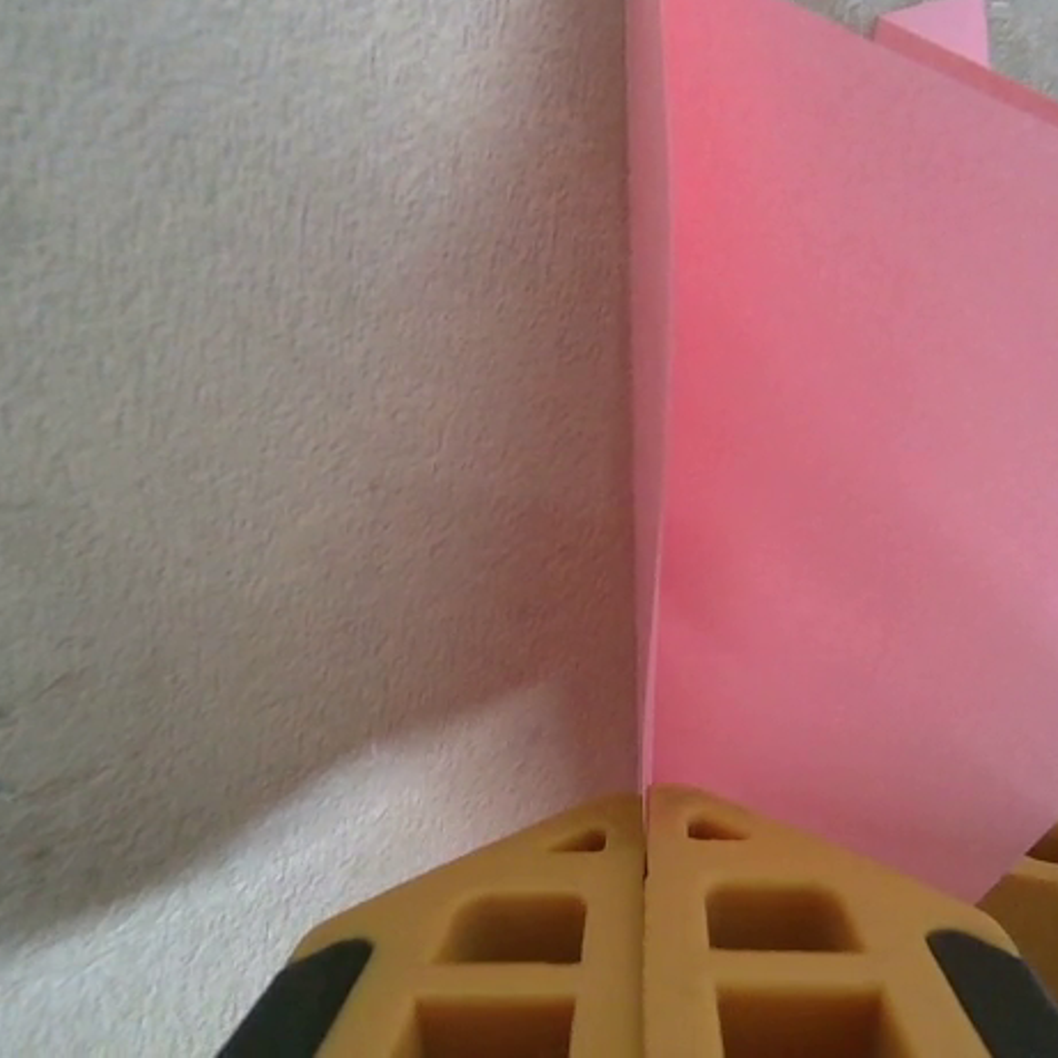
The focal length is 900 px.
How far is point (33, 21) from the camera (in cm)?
6.1
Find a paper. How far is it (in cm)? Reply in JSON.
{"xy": [1006, 402], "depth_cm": 11.8}
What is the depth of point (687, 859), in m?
0.075
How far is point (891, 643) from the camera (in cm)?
12.2
